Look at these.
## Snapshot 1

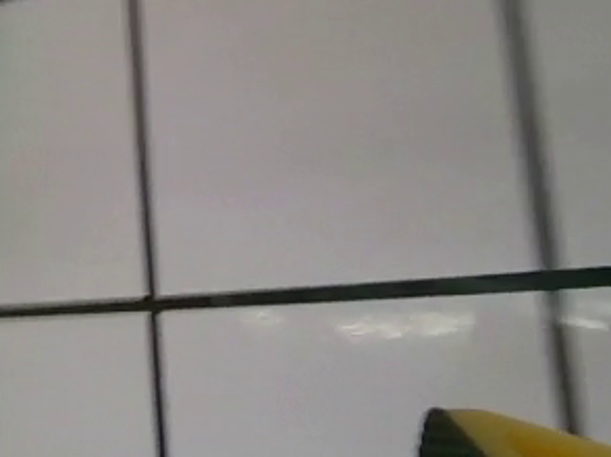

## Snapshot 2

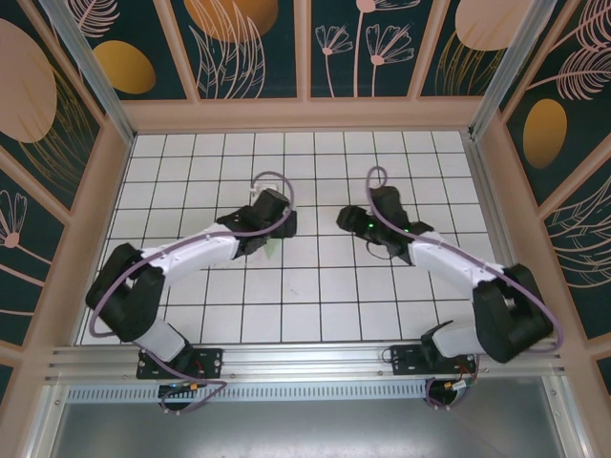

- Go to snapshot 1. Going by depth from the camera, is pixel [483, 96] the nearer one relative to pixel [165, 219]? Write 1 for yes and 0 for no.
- 1
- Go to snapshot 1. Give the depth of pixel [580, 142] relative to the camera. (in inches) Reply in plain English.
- I'd estimate 6.9 inches.
